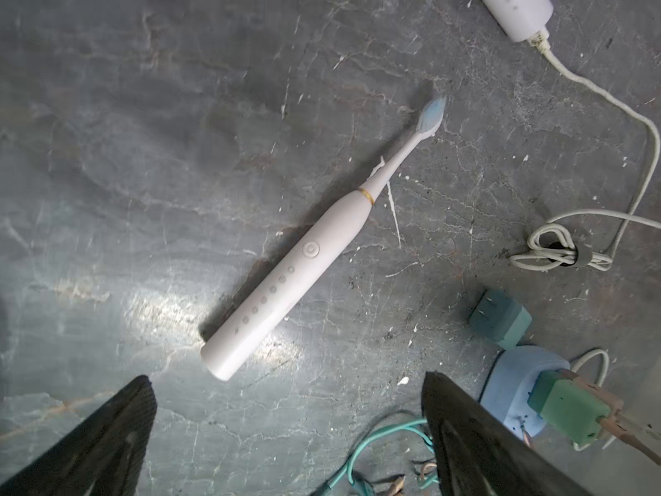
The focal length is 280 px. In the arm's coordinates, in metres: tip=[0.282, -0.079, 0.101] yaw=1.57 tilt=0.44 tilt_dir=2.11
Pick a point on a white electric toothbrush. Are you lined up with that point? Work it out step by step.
White electric toothbrush: pixel (237, 338)
Where the gripper would land: (236, 286)
Gap right in the picture ~ -0.005 m
Gap up in the picture ~ -0.021 m
Picture right, in the arm's axes = (cos(yaw), sin(yaw)) = (cos(1.57), sin(1.57)) = (0.001, 1.000)
Picture up, in the arm's axes = (-sin(yaw), cos(yaw)) = (-1.000, 0.001)
Move = gap right * picture right + gap up * picture up = -0.005 * (0.001, 1.000) + (-0.021) * (-1.000, 0.001) = (0.021, -0.005) m
New position = tip + move = (0.282, -0.079) + (0.021, -0.005) = (0.303, -0.084) m
Distance to move = sqrt(0.021**2 + (-0.005)**2) = 0.022 m
Lined up (within 0.02 m)? 0.022 >= 0.02, so no
